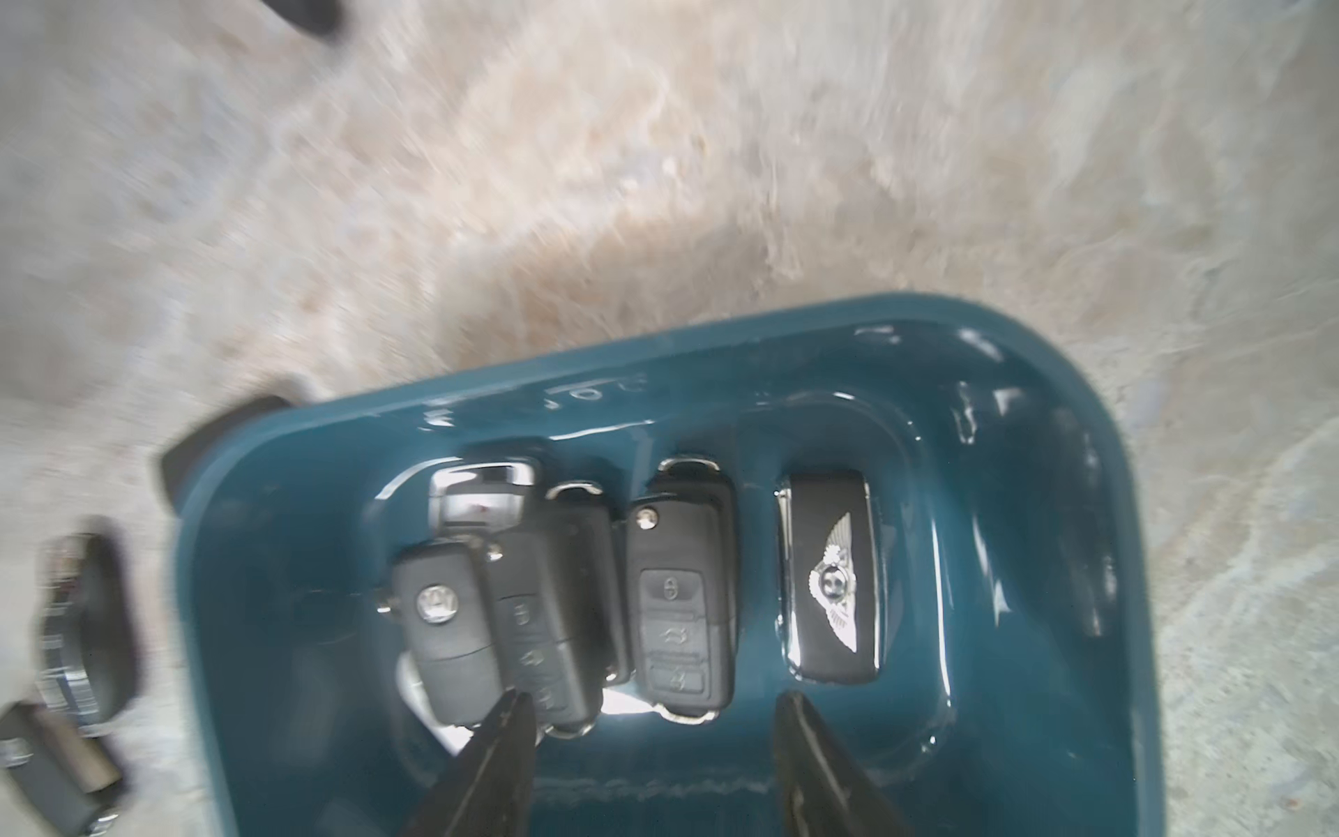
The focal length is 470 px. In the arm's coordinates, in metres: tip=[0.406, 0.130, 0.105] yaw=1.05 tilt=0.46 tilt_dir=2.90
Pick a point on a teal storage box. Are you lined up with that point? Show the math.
Teal storage box: at (724, 349)
Going straight down, the gripper lands at: (679, 601)
Gap right in the picture ≈ 0.013 m
Gap up in the picture ≈ 0.070 m
Picture right, in the arm's axes = (cos(yaw), sin(yaw)) = (cos(1.05), sin(1.05)) = (0.498, 0.867)
Picture up, in the arm's axes = (-sin(yaw), cos(yaw)) = (-0.867, 0.498)
Move = gap right × picture right + gap up × picture up = 0.013 × (0.498, 0.867) + 0.070 × (-0.867, 0.498) = (-0.054, 0.046) m
New position = tip + move = (0.406, 0.130) + (-0.054, 0.046) = (0.352, 0.176) m
Distance to move = √((-0.054)² + 0.046²) = 0.071 m
Lined up (within 0.02 m)? 0.071 ≥ 0.02, so no
